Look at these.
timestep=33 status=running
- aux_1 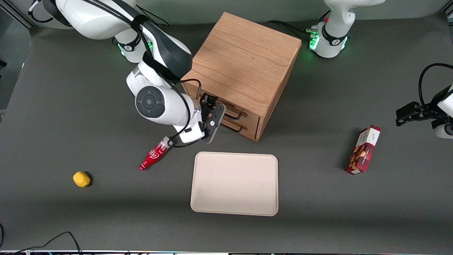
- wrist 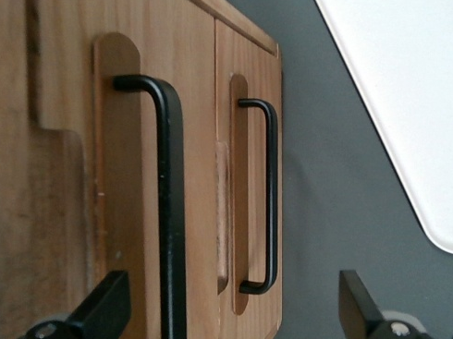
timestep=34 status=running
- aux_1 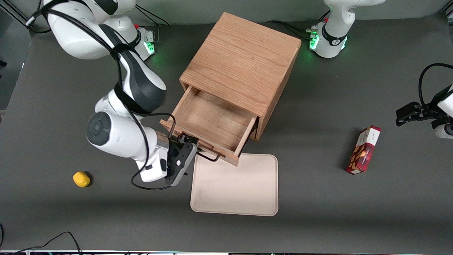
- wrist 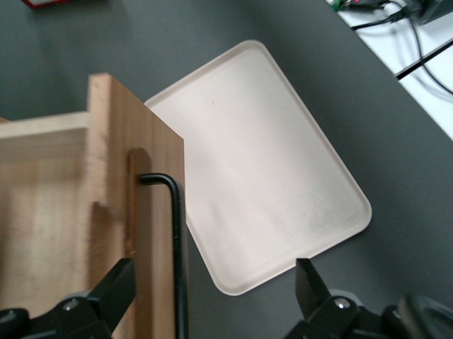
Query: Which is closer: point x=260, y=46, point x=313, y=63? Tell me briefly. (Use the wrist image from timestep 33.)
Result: Of point x=260, y=46 and point x=313, y=63, the one in front from the camera's view is point x=260, y=46.
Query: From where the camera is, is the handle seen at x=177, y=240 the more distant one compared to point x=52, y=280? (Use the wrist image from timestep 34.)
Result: No
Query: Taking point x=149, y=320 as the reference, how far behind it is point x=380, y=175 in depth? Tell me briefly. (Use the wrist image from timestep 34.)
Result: Along the optical axis, point x=380, y=175 is offset behind point x=149, y=320 by 245 millimetres.
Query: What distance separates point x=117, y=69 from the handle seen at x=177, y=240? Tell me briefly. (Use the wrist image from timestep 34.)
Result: The real-world distance between point x=117, y=69 and the handle seen at x=177, y=240 is approximately 498 millimetres.
